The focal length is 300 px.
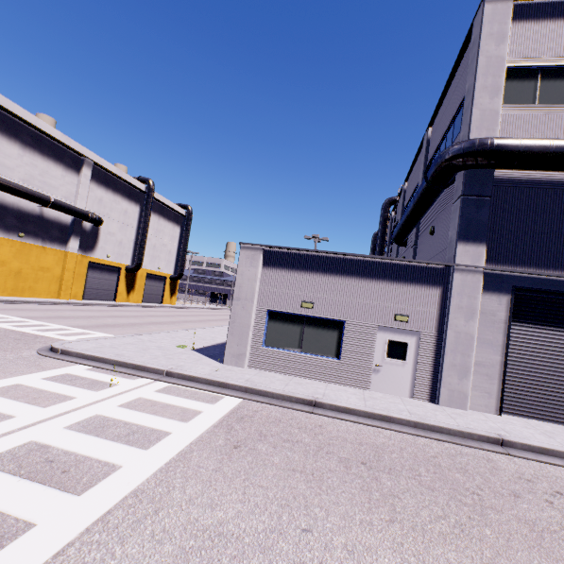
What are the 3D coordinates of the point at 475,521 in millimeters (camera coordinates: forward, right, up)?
(4635, 3078, -3799)

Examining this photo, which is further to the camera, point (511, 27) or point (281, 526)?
point (511, 27)

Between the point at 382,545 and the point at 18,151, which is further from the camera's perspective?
the point at 18,151

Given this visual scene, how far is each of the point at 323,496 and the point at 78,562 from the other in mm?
3290

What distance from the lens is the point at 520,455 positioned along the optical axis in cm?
732

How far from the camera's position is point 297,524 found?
160 inches

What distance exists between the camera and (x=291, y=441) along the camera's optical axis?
21.6ft

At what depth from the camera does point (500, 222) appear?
10587mm

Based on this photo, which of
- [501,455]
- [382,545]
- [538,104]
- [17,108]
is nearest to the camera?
[382,545]

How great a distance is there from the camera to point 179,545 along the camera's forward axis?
3494mm

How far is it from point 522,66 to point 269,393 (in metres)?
14.6

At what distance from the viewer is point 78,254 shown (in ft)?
109

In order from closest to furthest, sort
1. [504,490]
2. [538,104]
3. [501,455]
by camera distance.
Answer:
[504,490], [501,455], [538,104]

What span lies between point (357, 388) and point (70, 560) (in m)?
9.40

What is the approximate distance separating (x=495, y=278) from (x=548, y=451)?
537 cm

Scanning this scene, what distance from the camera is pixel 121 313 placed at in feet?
94.5

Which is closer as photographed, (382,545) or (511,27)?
(382,545)

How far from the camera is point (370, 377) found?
11.0 meters

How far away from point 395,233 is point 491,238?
404 inches

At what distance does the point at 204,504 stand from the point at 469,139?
13209 mm

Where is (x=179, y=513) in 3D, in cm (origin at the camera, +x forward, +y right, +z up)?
(401, -137, -312)

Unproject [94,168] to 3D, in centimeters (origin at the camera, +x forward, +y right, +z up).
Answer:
(3394, -2059, 1237)

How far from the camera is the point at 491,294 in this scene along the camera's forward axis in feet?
34.1
